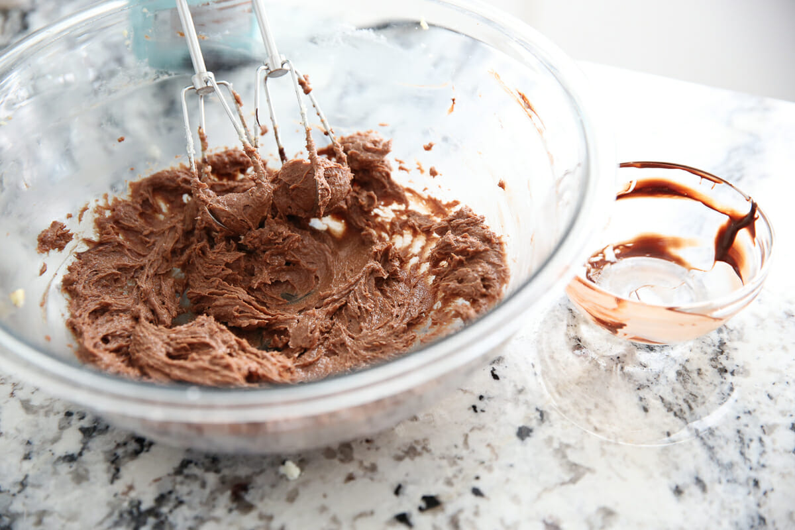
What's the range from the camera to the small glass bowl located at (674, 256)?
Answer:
13.7 inches.
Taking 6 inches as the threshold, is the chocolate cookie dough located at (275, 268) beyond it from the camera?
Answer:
Yes.
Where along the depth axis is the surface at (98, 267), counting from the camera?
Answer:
13.2 inches.
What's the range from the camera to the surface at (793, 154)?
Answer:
15.6 inches.
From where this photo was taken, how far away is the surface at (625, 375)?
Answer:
12.4 inches.
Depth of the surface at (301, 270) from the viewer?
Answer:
14.0 inches.
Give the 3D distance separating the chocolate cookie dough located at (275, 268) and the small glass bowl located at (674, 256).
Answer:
6.4 inches.
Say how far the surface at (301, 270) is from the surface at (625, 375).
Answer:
5.4 inches.
